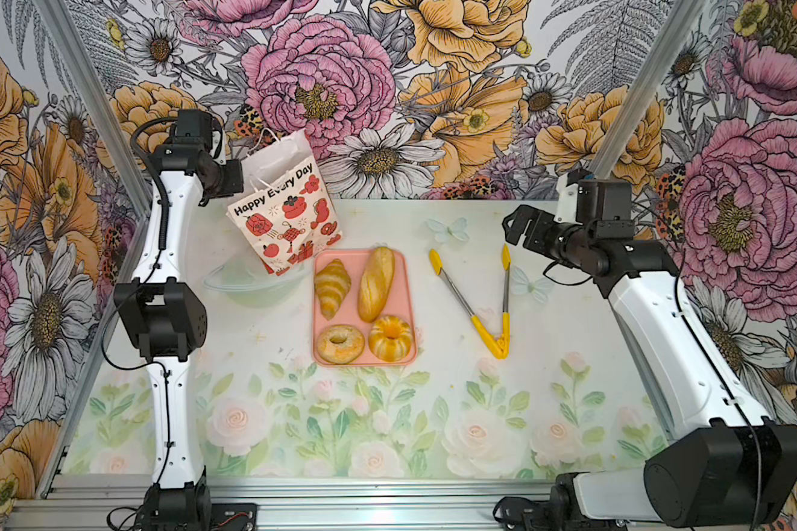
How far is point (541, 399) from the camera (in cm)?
90.1
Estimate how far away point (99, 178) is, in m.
1.057
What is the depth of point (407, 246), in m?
1.139
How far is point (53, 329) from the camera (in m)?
0.888
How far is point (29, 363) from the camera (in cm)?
82.1
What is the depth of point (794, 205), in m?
0.685
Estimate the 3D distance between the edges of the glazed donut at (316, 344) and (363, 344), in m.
0.097
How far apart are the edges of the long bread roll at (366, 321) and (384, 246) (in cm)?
19.0
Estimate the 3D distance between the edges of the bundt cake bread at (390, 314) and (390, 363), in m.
0.100
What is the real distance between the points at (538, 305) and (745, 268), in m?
0.371
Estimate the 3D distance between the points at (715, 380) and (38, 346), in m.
1.004
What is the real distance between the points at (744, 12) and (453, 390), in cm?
83.5
